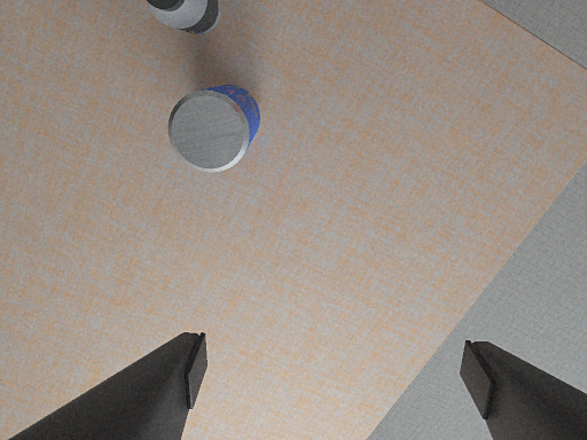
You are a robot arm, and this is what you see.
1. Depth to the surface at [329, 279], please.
20.2 in.
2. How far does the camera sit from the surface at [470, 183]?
It's about 18.5 in away.
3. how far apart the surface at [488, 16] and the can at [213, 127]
About 11.8 in apart.
